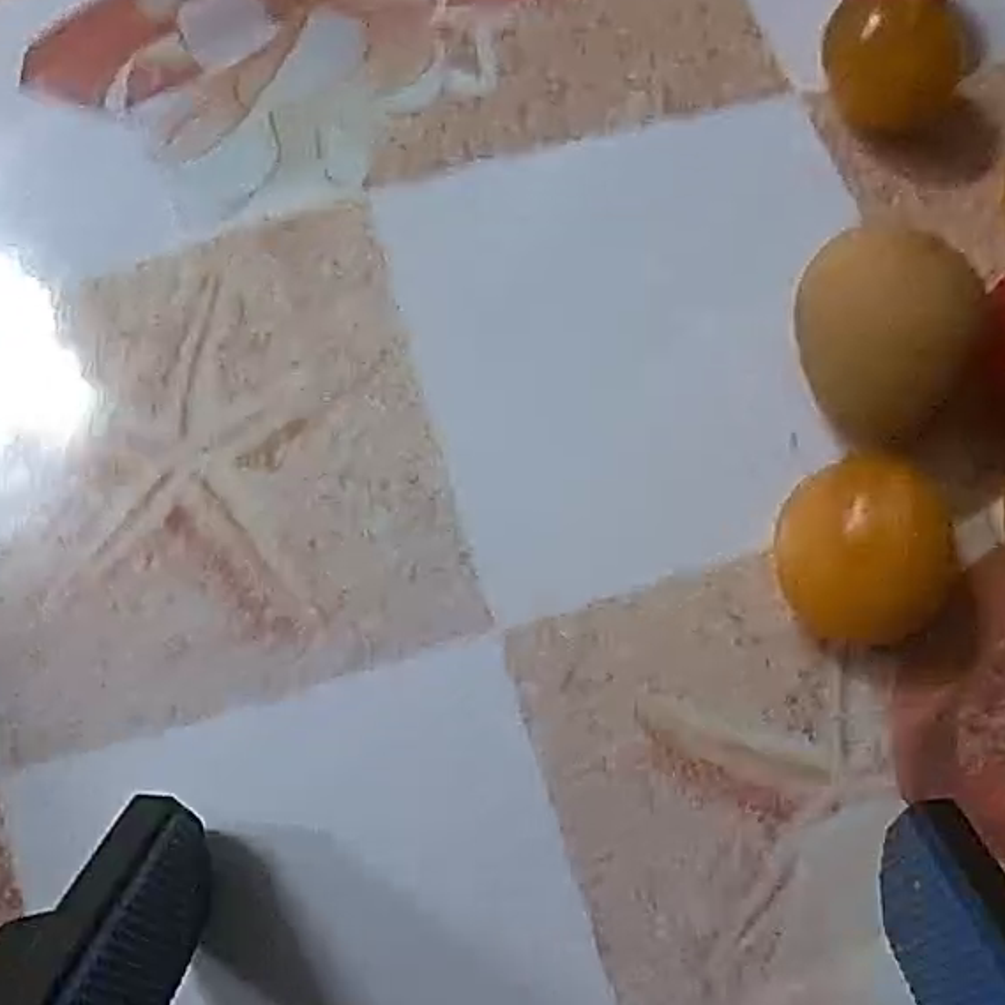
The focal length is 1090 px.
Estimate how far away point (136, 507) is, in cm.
13.2
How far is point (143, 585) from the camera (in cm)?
13.0
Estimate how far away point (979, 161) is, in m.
0.151
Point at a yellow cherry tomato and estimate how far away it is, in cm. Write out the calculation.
Location: (869, 564)
Edge pixels: (822, 470), (908, 636)
Span in pixels = √((908 - 822)² + (636 - 470)²) = 187 px
Physical span ≈ 2.1 cm
Distance = focal length · physical span / span in pixels = 1090 · 2.1 / 187 = 12.2 cm
